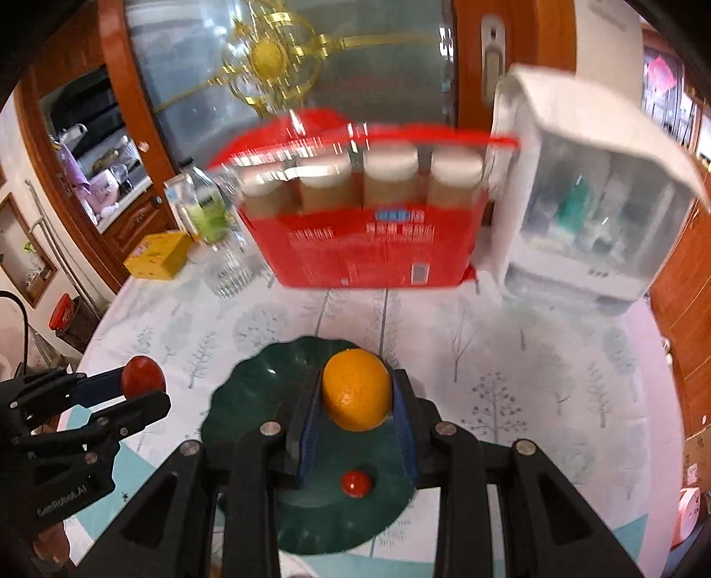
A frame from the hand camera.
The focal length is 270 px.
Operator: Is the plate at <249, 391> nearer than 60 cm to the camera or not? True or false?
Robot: True
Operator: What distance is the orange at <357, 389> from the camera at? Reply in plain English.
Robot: Looks like 10.4 cm.
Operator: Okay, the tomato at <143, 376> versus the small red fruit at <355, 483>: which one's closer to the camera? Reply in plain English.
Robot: The closer one is the tomato.
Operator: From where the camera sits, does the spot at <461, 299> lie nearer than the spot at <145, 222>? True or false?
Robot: True
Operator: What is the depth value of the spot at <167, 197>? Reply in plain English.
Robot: Looks like 47.9 cm.
